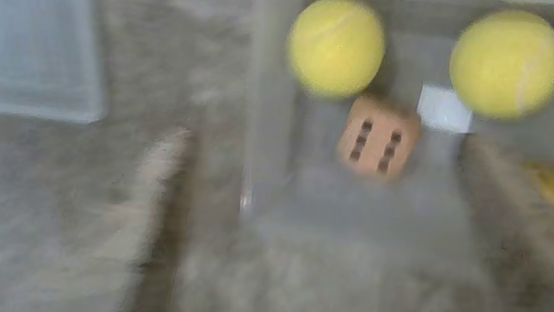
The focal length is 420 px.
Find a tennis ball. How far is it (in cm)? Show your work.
Pixel: (335, 39)
Edge pixels: (287, 47), (384, 47)
Size in the image = 384 - 287 = 97 px
Actual size ≈ 6.8 cm
Depth = focal length * actual size / size in the image = 420 * 6.8 / 97 = 29.4 cm
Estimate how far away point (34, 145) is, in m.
0.48
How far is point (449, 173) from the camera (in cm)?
35.0
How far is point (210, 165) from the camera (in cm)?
41.7
